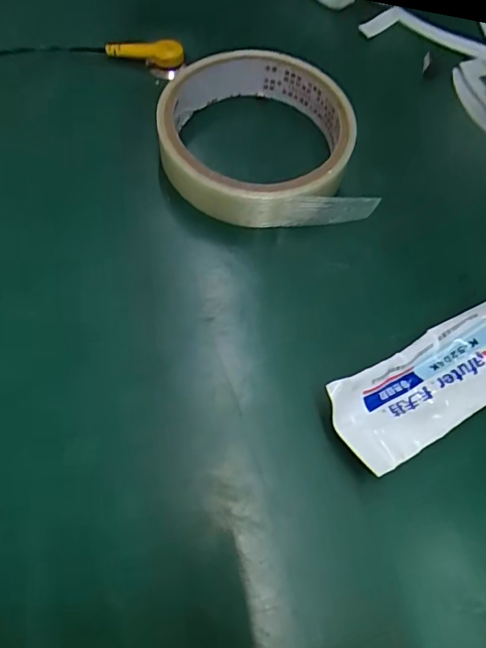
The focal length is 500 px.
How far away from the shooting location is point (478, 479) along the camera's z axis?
17.7 centimetres

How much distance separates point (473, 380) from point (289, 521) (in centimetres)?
8.9

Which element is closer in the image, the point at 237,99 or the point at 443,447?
the point at 443,447

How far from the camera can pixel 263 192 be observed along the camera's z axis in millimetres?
209

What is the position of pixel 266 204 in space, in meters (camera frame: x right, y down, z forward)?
(0.010, -0.052, 0.214)

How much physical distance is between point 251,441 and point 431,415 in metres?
0.07

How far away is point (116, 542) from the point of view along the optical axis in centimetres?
16.7

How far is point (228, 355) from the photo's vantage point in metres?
0.20

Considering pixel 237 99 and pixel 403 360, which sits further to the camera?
pixel 237 99

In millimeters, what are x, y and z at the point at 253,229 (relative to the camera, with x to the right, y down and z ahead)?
(5, -43, 227)

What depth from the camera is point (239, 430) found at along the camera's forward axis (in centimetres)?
18.4

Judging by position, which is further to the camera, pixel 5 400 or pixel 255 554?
pixel 5 400

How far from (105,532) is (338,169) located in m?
0.17

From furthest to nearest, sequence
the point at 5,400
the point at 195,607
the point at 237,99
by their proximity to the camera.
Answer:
the point at 237,99, the point at 5,400, the point at 195,607

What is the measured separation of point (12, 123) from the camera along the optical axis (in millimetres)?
267

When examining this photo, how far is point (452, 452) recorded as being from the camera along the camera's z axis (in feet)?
0.58

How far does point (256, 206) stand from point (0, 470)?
14.4 centimetres

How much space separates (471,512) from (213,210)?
0.514ft

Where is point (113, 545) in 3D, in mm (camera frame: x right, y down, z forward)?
(-44, 75, 167)

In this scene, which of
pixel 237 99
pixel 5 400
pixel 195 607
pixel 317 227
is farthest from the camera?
pixel 237 99

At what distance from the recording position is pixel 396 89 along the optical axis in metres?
0.28

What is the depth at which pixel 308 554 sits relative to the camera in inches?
6.56

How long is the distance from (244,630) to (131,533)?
48mm
